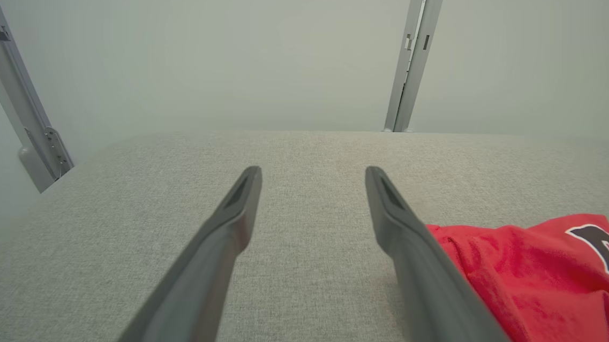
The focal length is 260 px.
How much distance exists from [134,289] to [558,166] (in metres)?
0.554

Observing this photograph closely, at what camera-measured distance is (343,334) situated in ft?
0.613

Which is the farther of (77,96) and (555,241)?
(77,96)

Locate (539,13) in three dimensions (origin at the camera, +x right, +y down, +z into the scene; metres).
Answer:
(0.582, -0.389, 0.606)

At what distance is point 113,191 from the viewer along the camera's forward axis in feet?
1.008

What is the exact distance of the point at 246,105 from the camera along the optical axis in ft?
2.368

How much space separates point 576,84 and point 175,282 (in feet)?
3.493

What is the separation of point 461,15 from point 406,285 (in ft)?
2.523

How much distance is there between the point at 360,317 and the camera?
0.643ft

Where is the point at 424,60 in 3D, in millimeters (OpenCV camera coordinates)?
(316, -292, 674)

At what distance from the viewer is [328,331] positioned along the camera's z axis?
188 mm

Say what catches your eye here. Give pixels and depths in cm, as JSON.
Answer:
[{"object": "pale wall", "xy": [226, 57], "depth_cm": 64.7}]

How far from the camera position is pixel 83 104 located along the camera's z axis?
2.276 ft

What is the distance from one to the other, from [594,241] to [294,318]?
23.4 centimetres

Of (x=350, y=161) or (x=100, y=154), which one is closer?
(x=350, y=161)

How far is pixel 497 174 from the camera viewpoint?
35.1 cm

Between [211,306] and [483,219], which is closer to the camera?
[211,306]

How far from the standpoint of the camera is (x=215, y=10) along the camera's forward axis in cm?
58.7
